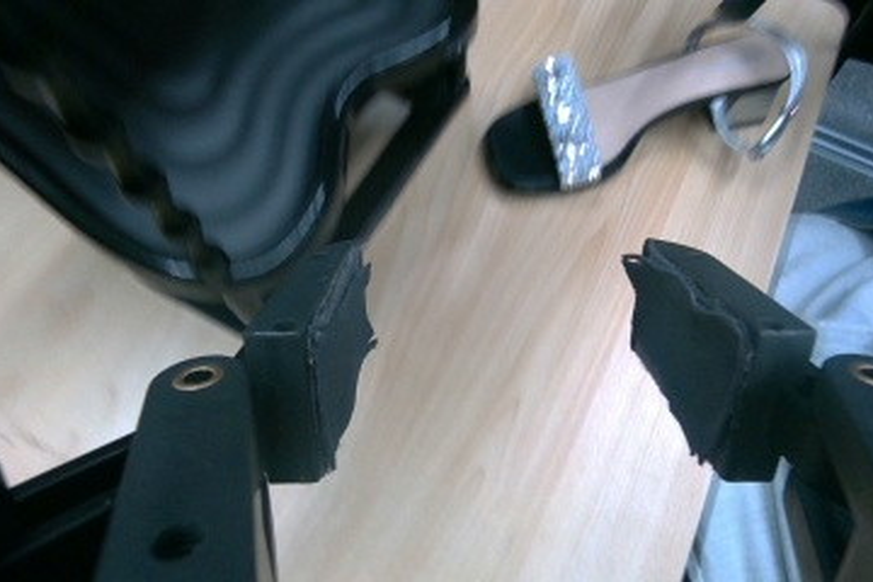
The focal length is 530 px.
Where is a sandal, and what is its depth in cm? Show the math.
Location: (546, 153)
Endpoints: (488, 131), (804, 78)
Span in pixels = sqrt((804 - 488)**2 + (131 - 78)**2) = 320 px
Real span ~ 22.5 cm
Distance = focal length * real span / span in pixels = 530 * 22.5 / 320 = 37.3 cm
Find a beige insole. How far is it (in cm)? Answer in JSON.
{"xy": [743, 64], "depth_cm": 38.9}
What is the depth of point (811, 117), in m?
0.436
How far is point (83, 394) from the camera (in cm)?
32.6
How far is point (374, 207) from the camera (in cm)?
37.8
